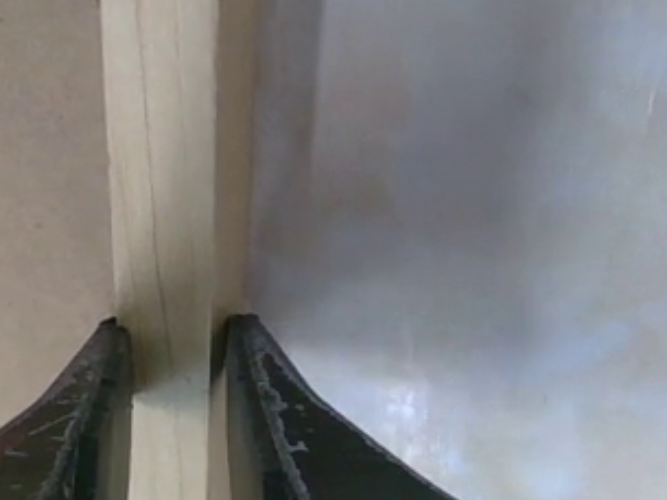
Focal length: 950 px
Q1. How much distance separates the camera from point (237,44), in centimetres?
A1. 11.9 cm

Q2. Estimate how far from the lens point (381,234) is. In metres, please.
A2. 0.136 m

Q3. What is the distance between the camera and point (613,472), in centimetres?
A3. 15.1 cm

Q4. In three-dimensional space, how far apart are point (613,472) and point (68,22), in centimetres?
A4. 10.5 cm

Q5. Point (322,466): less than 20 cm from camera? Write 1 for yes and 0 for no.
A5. 1

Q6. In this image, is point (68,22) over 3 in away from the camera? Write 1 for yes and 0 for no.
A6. 1

